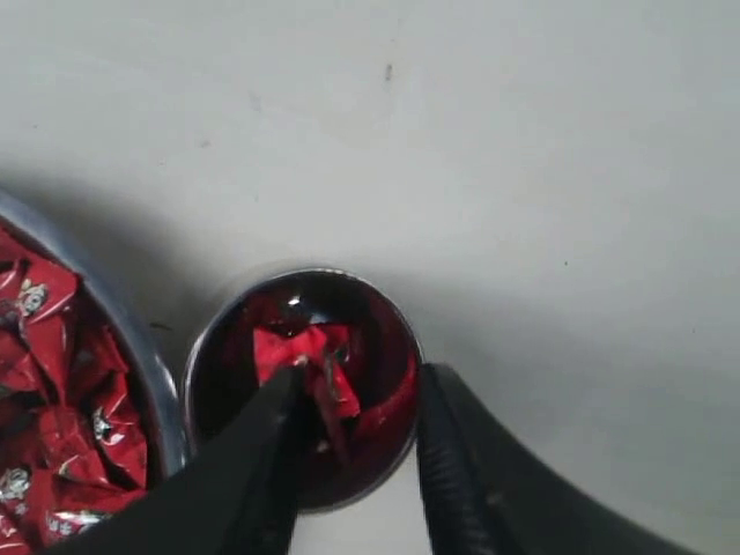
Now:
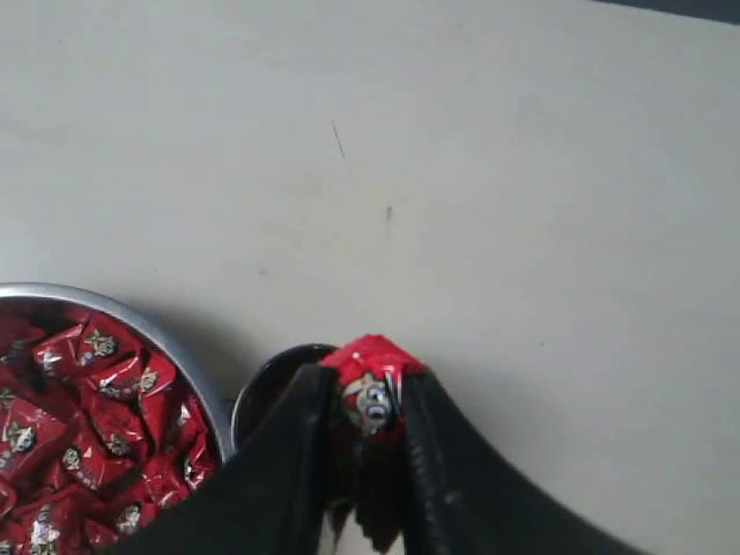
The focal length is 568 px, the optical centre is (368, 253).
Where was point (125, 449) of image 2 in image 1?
[5, 394]
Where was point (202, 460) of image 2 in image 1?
[122, 412]
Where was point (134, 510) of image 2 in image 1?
[21, 476]
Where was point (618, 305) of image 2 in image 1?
[653, 218]
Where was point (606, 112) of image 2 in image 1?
out of view
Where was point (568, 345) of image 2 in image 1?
[594, 264]
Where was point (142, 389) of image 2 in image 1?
[24, 312]
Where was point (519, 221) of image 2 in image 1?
[552, 101]
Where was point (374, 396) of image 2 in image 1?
moved
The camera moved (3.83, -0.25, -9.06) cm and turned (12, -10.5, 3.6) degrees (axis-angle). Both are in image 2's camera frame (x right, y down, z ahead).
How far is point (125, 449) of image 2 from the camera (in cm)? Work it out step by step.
Same point in image 1: (5, 394)
Lens distortion: small
With the camera's turn undone = (5, 394) rotated by (-12, 10.5, -3.6) degrees = (129, 529)
Parallax in y = 529 - 449 = 80 px
Pixels from centre = 529 - 253 = 276 px
Depth = (focal length × move down - pixels from centre × move ahead) / parallax = (568 × (-0.25) - 276 × (-9.06)) / 80 = (-142 - (-2500.56)) / 80 = 2358.56 / 80 = 29.5 cm
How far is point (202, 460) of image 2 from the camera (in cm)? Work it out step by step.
Same point in image 1: (122, 412)
Lens distortion: small
With the camera's turn undone = (122, 412) rotated by (-12, 10.5, -3.6) degrees = (237, 549)
Parallax in y = 549 - 460 = 89 px
Pixels from centre = 549 - 253 = 296 px
Depth = (focal length × move down - pixels from centre × move ahead) / parallax = (568 × (-0.25) - 296 × (-9.06)) / 89 = (-142 - (-2681.76)) / 89 = 2539.76 / 89 = 28.5 cm
